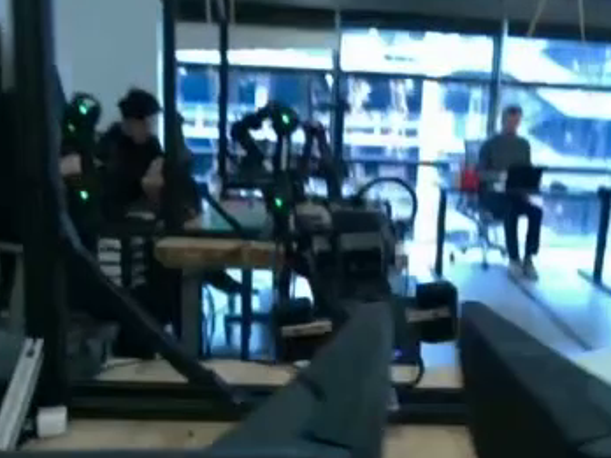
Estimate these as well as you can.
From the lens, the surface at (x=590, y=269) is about 4.2m away.
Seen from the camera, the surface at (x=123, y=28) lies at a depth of 3.6m.
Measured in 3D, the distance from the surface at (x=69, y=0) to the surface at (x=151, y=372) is 3.4m.
